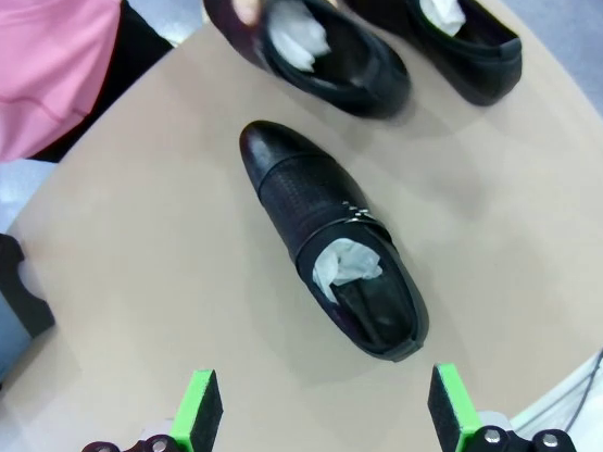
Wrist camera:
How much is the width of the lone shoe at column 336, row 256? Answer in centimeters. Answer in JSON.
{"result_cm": 7.4}
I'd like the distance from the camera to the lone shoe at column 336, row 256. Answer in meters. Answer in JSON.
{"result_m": 0.322}
